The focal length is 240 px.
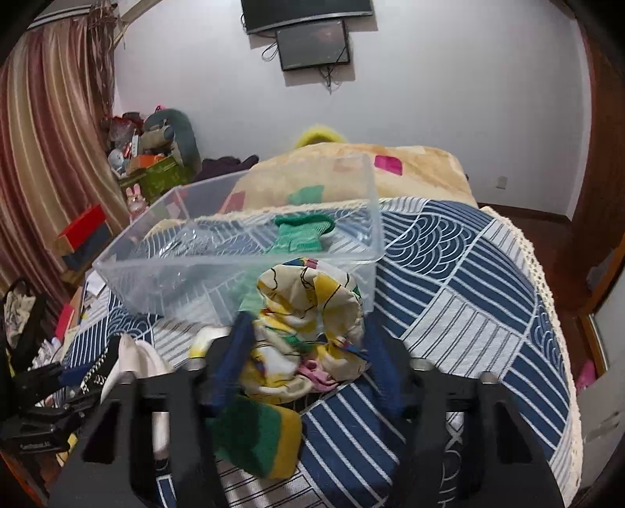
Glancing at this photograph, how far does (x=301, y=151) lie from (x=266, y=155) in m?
0.91

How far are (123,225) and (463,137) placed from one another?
7.994 ft

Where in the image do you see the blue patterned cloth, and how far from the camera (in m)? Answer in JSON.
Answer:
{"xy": [469, 293], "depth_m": 0.144}

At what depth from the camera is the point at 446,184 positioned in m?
0.58

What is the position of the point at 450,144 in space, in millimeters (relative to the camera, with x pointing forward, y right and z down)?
(1191, 913, -721)

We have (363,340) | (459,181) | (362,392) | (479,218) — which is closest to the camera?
(363,340)

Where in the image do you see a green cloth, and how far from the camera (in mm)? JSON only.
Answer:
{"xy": [301, 235], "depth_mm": 204}

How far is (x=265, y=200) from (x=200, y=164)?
1.71 meters

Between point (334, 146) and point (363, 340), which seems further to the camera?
point (334, 146)

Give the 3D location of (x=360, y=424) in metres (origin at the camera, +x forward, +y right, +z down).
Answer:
(0.109, 0.030, 0.091)

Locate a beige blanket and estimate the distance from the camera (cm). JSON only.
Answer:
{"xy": [391, 168], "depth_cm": 62.3}

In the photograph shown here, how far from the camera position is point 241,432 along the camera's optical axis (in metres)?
0.09

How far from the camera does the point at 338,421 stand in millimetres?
113

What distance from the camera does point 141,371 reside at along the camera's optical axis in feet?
0.32

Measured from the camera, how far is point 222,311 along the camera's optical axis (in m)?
0.17

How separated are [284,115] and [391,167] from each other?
1026 mm

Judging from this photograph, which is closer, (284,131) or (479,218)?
(479,218)

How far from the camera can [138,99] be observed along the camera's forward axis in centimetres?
130.4

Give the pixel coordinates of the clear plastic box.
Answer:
(242, 254)

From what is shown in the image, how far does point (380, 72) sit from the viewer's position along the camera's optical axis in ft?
3.36

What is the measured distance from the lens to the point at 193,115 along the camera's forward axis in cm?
139.0
